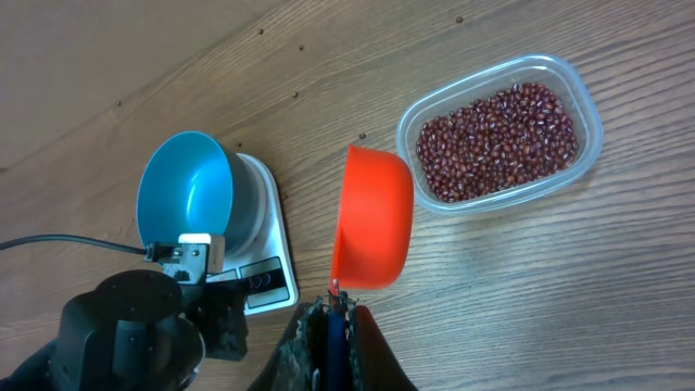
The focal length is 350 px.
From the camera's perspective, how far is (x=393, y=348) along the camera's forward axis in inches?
15.06

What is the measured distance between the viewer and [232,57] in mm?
559

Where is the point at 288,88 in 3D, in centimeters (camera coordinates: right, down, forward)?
(-8.0, -14.9, 49.9)

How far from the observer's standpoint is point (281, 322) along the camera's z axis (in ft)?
1.475

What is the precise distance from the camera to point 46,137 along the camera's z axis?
76.0 cm

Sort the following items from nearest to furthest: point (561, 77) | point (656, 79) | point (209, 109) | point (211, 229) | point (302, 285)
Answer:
point (561, 77) < point (656, 79) < point (302, 285) < point (211, 229) < point (209, 109)

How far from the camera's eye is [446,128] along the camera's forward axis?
348 mm

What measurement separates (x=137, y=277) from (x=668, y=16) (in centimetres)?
50.3

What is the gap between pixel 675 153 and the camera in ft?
0.981

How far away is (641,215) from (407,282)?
0.220m

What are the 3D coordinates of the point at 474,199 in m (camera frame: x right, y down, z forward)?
(0.110, 0.005, 0.300)

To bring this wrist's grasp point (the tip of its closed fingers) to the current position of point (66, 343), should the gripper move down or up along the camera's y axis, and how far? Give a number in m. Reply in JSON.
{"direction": "down", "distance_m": 0.065}

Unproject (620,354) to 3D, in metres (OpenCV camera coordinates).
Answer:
(0.234, 0.136, 0.296)

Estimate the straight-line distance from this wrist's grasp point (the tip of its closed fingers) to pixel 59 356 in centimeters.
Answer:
25.7

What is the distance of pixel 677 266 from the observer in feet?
0.946

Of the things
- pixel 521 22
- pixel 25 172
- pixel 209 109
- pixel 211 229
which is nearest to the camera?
pixel 521 22

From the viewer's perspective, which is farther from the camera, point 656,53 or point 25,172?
point 25,172

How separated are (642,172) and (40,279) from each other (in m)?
1.000

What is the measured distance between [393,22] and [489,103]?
18.4 cm

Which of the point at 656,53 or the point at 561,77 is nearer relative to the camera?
the point at 561,77

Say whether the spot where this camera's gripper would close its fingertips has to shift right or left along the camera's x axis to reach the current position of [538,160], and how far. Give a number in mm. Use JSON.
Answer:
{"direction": "right", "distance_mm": 169}

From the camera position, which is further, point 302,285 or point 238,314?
point 302,285

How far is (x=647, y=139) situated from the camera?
30.9 cm

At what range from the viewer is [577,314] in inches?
12.35

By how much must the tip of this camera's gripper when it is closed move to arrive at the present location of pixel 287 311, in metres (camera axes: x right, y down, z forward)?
(-0.073, 0.114, 0.353)

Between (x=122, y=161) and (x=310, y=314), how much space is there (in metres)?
0.708
